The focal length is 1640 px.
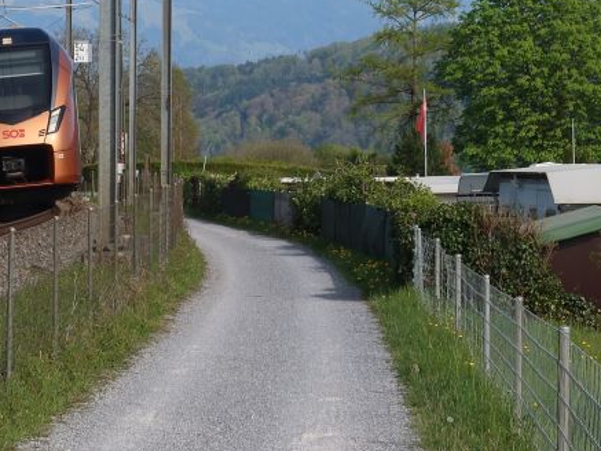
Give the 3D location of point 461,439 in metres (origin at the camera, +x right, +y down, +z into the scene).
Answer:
(1.24, 1.65, 12.86)

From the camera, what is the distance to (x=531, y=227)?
28.0 m

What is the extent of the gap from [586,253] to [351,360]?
963 centimetres

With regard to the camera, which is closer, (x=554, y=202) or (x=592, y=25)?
(x=554, y=202)

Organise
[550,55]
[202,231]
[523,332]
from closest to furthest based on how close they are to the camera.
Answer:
[523,332] < [202,231] < [550,55]

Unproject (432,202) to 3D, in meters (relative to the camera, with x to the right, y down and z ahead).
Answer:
(3.12, -0.54, 39.09)

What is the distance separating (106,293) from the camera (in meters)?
21.7

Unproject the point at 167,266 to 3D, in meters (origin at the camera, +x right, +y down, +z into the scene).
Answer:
(-2.53, 0.77, 31.19)

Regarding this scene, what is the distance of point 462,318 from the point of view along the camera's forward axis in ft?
68.9

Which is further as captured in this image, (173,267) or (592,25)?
(592,25)

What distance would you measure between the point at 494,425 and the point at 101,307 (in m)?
8.64

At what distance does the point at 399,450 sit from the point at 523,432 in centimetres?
105

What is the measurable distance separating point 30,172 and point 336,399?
19.3m

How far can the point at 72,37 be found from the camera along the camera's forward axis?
176ft

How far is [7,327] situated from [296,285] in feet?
59.9

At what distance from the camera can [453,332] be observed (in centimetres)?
2081

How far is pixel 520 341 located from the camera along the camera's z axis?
503 inches

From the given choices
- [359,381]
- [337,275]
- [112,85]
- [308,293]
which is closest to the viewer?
[359,381]

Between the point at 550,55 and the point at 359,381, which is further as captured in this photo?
the point at 550,55

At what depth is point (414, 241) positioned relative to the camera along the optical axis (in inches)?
1185

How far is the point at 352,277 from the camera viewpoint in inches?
1400

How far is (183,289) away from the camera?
29.0m

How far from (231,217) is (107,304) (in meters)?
47.0
